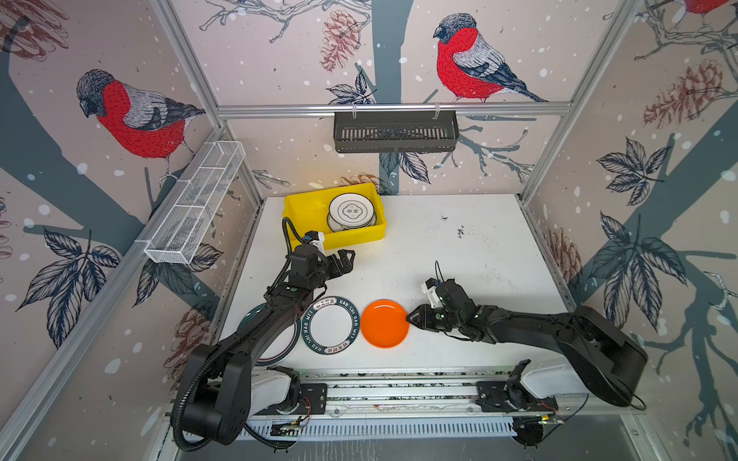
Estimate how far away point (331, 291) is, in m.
0.947
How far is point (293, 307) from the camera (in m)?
0.596
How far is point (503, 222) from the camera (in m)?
1.168
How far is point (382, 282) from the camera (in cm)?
97.9
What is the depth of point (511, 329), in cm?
57.5
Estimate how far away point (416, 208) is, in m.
1.226
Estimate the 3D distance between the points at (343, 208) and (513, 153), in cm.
72.3
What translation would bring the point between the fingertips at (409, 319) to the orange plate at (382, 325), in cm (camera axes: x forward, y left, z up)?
0.6, 8.4, -2.2
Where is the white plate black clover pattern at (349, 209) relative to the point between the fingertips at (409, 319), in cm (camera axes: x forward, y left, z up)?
26.9, 21.3, 35.1
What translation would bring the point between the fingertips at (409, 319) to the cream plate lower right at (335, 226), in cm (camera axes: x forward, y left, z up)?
24.6, 26.5, 28.3
